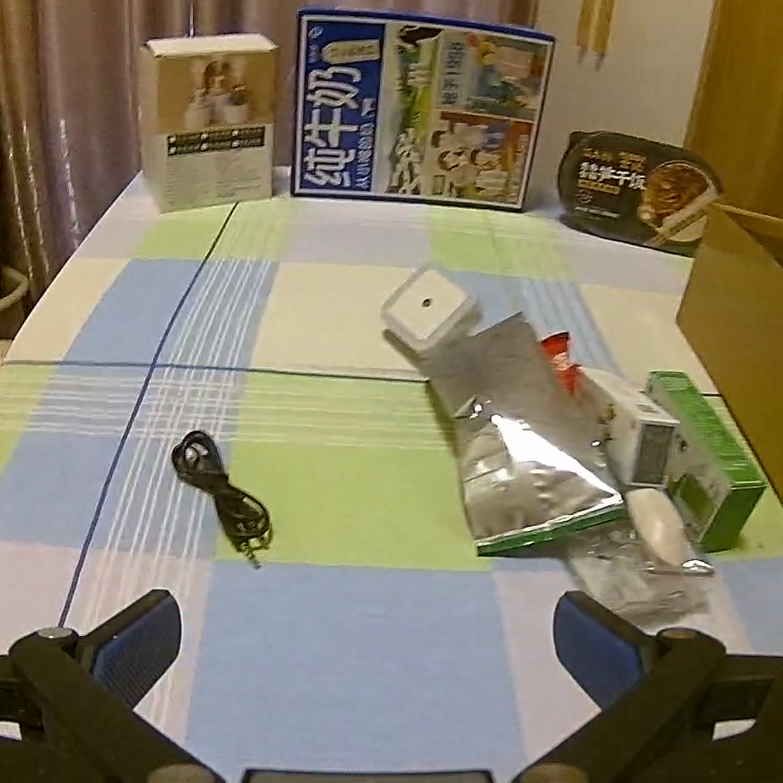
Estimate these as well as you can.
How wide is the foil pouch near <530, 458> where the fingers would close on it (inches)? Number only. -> 3.2
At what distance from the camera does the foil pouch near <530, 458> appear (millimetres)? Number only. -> 343
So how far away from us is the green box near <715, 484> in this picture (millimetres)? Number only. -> 328
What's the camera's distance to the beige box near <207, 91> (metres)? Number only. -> 0.575
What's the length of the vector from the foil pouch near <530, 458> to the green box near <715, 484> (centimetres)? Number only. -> 11.2
